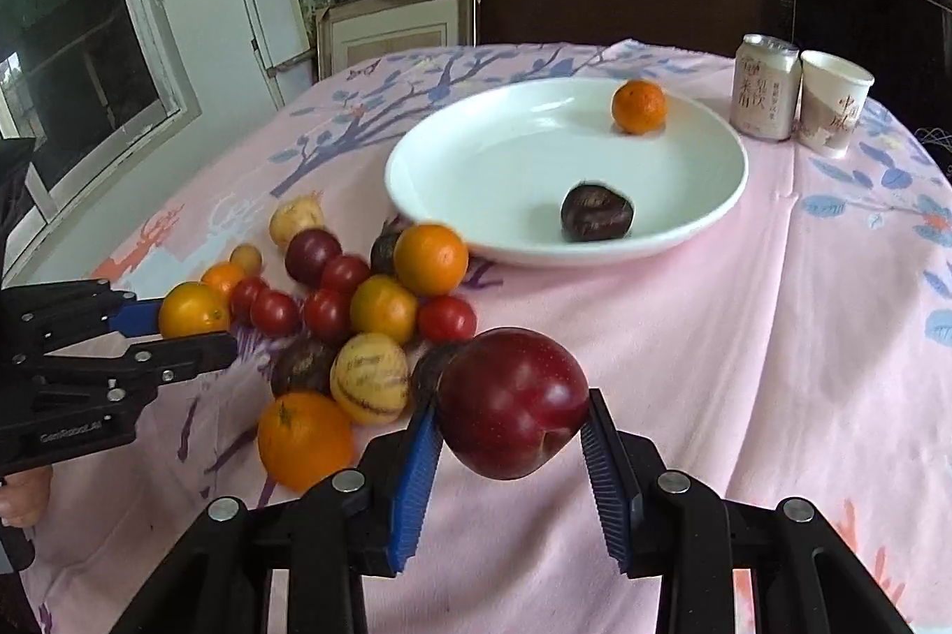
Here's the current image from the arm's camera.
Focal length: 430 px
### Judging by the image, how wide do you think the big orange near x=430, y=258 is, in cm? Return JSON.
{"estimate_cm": 3.6}

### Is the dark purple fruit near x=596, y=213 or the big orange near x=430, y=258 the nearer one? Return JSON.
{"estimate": "big orange"}

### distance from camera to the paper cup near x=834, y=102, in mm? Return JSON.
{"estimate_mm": 261}

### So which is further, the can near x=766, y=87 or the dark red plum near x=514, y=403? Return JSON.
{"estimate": "can"}

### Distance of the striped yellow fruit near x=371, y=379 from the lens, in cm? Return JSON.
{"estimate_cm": 17.2}

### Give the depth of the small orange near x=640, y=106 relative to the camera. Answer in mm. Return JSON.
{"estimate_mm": 310}

